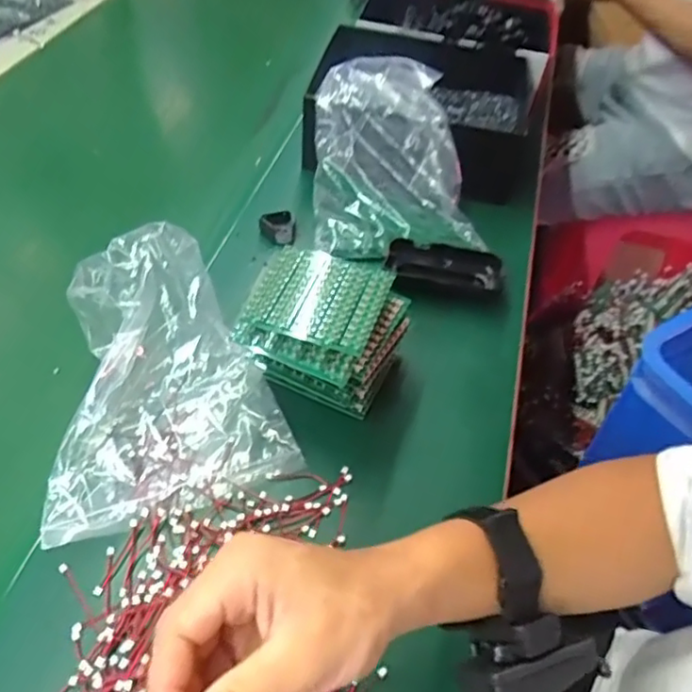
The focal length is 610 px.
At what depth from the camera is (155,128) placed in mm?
1328

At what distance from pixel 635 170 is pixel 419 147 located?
0.646 m

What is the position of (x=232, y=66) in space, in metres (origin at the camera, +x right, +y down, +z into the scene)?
(-0.277, -0.680, 1.488)

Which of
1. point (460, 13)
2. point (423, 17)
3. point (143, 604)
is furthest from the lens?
point (423, 17)

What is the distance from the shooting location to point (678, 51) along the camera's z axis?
3.481ft

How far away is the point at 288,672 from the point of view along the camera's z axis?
0.780 feet

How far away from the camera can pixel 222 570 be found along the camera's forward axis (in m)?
0.251

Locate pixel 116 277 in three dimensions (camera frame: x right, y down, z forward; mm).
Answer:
(-180, -54, 481)

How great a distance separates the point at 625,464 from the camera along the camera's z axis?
383 millimetres

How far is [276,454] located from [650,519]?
24.5 cm

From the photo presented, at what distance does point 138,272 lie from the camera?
1.541ft

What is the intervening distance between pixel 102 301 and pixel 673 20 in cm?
101.0

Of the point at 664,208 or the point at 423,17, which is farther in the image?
the point at 664,208

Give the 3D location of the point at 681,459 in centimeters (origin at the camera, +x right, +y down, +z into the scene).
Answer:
(19.9, 6.7, 36.5)

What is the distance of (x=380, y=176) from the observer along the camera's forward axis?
613 mm

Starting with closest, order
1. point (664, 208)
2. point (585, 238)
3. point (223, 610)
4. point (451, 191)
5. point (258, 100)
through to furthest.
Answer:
point (223, 610) < point (451, 191) < point (664, 208) < point (585, 238) < point (258, 100)

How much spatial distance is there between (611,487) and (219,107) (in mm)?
1508

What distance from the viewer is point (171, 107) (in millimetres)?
1629

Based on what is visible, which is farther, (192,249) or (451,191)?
(451,191)

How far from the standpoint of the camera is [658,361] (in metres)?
0.599

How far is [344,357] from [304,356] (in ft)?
0.092

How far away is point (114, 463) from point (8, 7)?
31.14 inches
